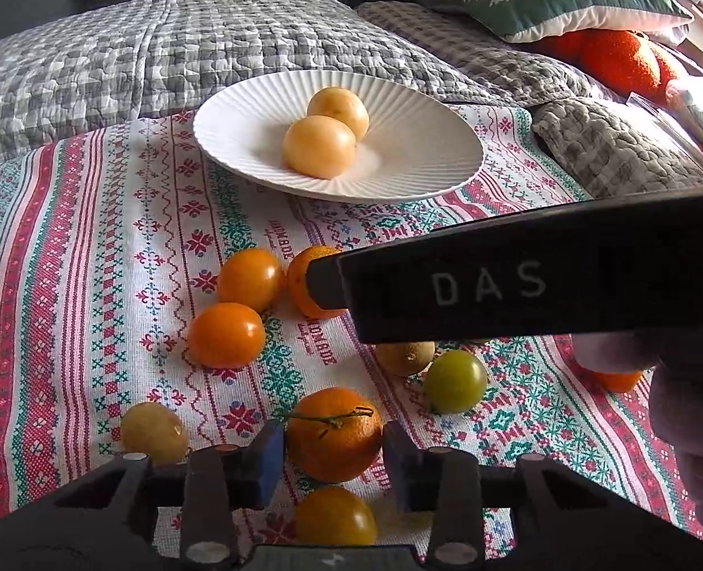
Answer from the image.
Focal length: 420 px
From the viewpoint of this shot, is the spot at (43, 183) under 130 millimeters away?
no

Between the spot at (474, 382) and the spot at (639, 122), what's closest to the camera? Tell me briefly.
The spot at (474, 382), I think.

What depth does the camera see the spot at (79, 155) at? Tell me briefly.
Its depth is about 279 millimeters.

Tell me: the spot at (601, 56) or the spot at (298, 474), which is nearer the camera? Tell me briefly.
The spot at (298, 474), it seems.

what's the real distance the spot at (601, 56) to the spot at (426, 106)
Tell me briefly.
Close to 399 millimeters.

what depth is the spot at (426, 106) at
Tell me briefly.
Approximately 341 millimeters.

